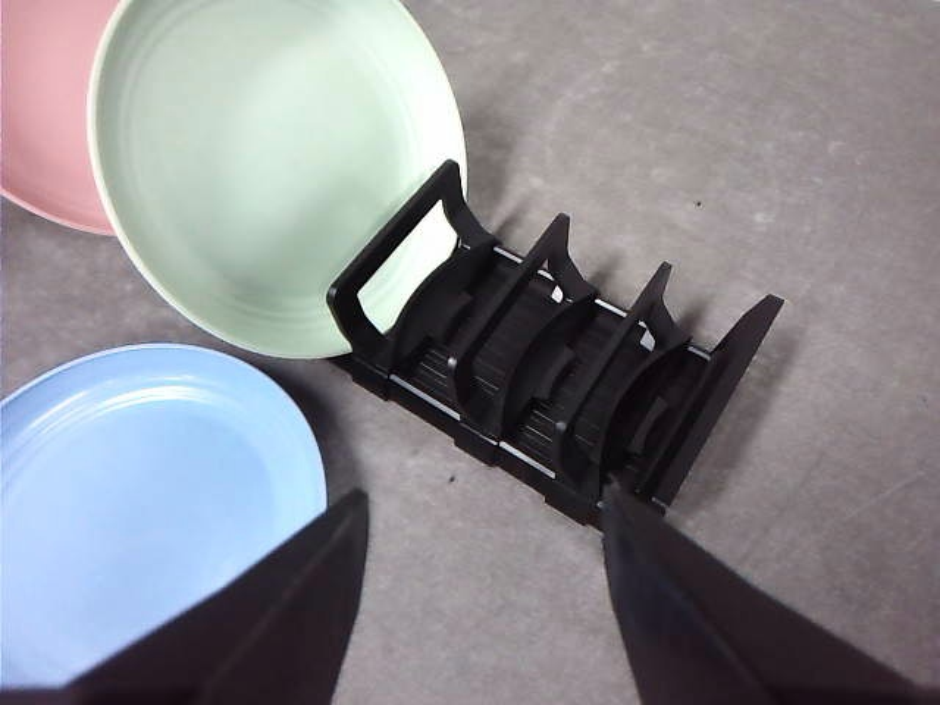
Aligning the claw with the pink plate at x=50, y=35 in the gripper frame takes twenty-four centimetres to the left and ten centimetres up.
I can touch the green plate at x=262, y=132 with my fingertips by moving eleven centimetres to the left, five centimetres up and twenty-five centimetres forward.
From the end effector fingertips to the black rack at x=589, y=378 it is seventeen centimetres.
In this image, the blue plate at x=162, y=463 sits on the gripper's left.
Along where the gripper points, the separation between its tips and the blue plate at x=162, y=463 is twenty centimetres.
